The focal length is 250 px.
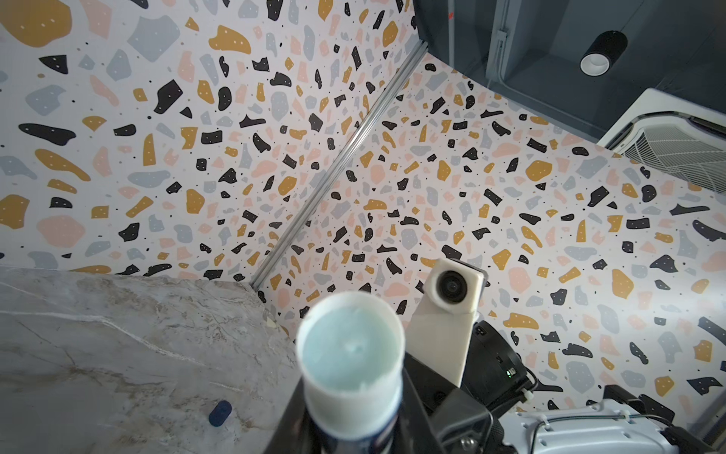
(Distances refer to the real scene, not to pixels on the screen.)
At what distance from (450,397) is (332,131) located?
0.745m

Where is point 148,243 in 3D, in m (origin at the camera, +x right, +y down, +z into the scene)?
(-0.456, 0.008, 0.553)

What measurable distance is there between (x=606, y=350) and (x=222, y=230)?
3.153 ft

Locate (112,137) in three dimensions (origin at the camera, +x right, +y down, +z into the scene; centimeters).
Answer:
(-40.1, -15.7, 41.5)

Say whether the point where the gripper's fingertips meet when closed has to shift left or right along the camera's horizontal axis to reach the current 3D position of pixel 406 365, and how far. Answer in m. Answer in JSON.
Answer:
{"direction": "right", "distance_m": 0.034}

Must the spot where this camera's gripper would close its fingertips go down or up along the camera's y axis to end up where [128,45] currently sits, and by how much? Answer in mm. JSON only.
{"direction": "up", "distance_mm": 316}

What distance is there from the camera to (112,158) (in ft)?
1.410

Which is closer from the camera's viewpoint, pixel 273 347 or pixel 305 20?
pixel 305 20

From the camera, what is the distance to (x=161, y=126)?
45.5 centimetres

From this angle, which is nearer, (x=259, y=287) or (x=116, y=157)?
(x=116, y=157)

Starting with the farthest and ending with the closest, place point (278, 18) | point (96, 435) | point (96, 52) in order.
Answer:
point (278, 18) > point (96, 52) > point (96, 435)

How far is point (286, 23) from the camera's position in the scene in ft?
1.674

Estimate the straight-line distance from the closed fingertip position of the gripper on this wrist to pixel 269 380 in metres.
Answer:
0.557

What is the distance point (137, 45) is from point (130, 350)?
44.0 cm

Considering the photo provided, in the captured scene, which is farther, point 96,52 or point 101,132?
point 101,132

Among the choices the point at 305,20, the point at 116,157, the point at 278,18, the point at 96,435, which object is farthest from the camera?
the point at 305,20

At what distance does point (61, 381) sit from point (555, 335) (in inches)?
35.53

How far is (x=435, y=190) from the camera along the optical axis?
0.766m

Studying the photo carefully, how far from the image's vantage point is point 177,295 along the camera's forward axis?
578 mm

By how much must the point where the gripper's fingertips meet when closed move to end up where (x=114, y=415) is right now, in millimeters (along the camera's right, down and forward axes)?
(-317, 163, 236)

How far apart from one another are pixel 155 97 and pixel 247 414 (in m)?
0.537

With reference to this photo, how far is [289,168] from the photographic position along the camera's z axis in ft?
2.377

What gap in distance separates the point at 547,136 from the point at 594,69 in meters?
1.345

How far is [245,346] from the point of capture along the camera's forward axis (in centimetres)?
59.5

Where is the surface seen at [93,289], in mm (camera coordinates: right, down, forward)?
(-472, 83, 453)

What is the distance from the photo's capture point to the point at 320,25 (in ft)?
1.850

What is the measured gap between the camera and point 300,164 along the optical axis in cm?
74.8
